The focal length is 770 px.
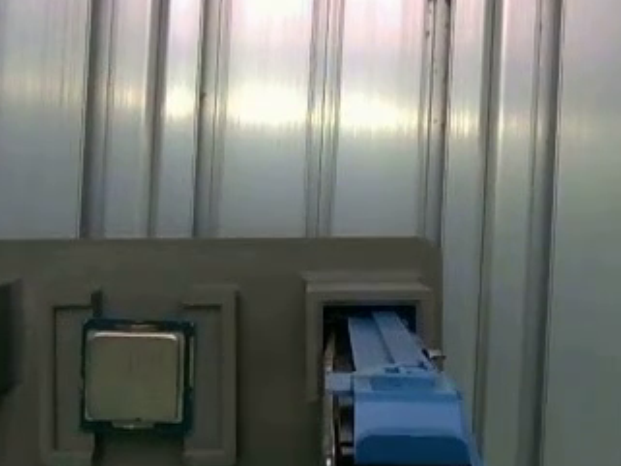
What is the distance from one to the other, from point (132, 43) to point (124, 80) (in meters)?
0.01

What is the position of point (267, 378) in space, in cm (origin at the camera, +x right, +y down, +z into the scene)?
(-1.4, 4.9, 26.5)

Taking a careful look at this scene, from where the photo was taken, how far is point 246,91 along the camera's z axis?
0.903ft

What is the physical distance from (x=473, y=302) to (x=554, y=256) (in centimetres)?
3.4

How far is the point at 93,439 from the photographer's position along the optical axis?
10.32 inches

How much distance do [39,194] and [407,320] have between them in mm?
139

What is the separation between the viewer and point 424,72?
275 mm

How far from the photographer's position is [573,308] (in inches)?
10.86

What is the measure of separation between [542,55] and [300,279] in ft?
0.40

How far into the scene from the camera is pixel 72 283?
26.3cm

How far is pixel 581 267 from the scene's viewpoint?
275mm

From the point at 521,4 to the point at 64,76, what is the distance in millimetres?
166

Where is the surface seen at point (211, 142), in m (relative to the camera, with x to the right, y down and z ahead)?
(-0.035, -0.033, 0.277)

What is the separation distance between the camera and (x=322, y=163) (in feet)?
0.91

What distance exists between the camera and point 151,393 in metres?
0.26

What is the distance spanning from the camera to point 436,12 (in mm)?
277

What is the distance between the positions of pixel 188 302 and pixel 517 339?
11.8cm

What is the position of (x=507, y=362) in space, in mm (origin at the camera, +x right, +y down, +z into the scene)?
(72, 47, 276)
